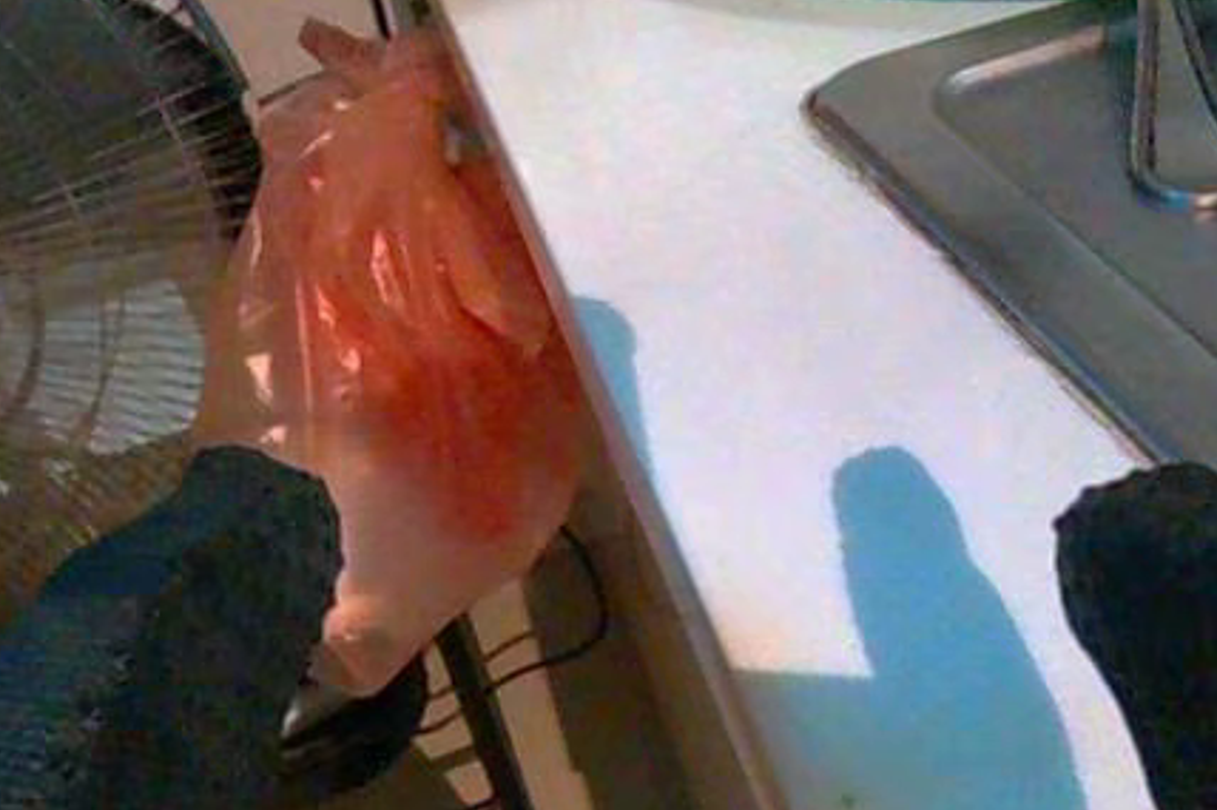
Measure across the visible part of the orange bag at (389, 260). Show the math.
True span ≈ 29.0 cm
Endpoints: (344, 32), (461, 614)
Span in pixels = √((461 − 344)² + (614 − 32)²) = 594 px
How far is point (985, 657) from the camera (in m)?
0.147
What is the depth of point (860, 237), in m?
0.220
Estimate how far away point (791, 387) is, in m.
0.193
